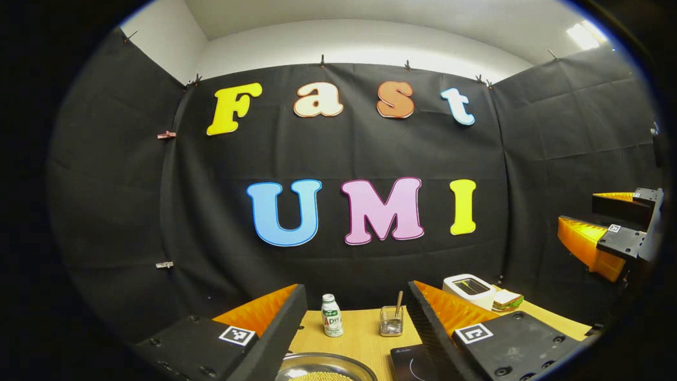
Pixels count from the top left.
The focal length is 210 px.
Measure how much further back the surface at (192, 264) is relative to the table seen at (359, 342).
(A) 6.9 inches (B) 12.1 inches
B
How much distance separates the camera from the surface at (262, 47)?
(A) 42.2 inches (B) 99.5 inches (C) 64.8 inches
A
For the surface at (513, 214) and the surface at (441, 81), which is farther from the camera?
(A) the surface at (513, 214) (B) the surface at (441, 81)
B
